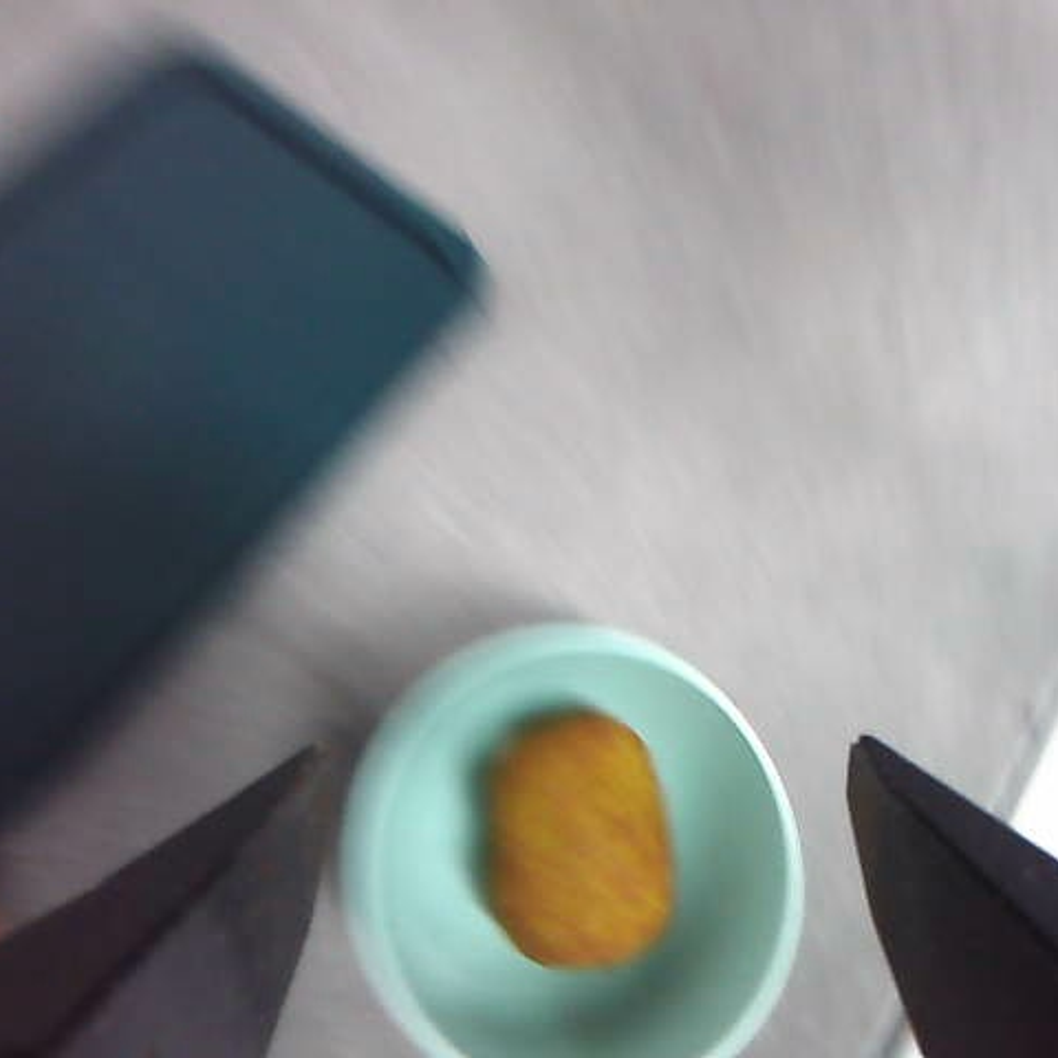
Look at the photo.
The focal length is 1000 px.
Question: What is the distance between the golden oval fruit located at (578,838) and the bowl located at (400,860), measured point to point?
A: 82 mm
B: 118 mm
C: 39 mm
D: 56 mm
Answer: D

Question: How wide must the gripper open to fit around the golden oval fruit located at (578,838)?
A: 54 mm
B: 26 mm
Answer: A

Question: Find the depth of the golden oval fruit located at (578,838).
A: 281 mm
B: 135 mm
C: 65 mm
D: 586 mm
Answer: A

